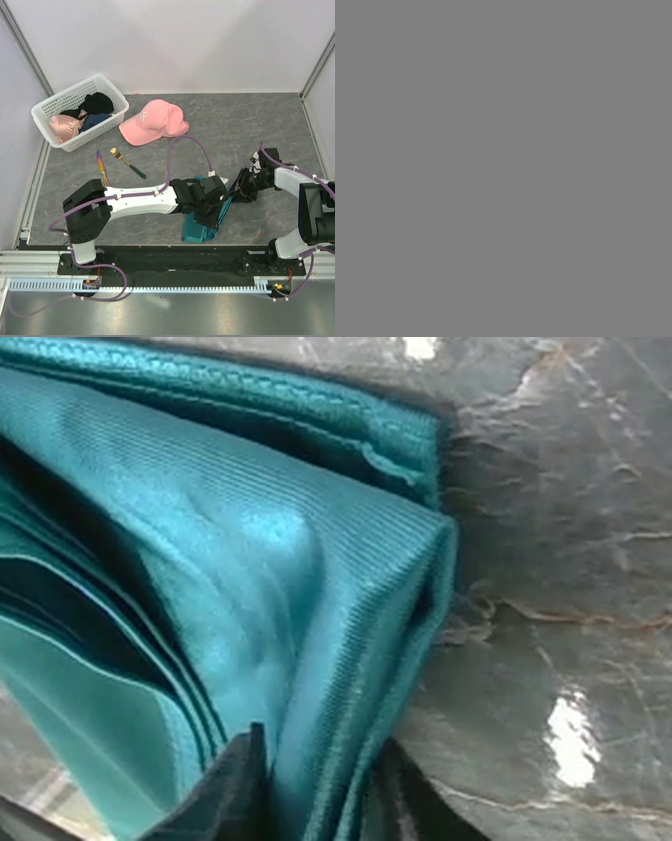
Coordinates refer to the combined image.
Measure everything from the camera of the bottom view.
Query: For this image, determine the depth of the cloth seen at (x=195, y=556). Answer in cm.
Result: 15.3 cm
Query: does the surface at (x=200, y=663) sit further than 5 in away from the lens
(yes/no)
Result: yes
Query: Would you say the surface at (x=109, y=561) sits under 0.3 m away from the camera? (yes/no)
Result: yes
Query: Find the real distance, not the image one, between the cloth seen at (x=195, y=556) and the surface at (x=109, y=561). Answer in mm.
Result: 32 mm
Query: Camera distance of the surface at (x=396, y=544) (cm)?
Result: 11.5 cm
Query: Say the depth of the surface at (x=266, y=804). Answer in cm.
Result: 12.3 cm
